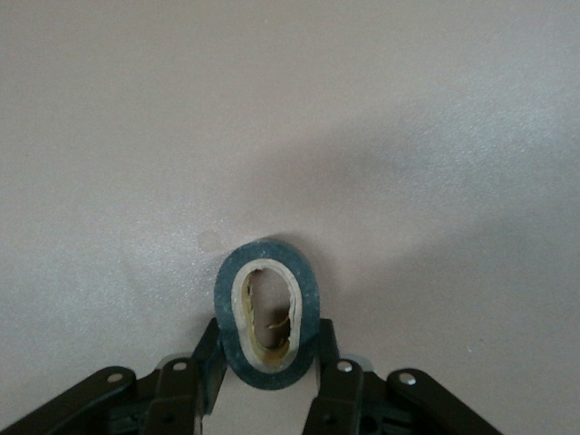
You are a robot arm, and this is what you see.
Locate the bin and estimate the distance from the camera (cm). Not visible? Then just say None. None
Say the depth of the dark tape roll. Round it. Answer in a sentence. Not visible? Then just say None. The z-distance from the camera to the dark tape roll is 14 cm.
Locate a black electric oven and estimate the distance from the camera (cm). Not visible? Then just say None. None
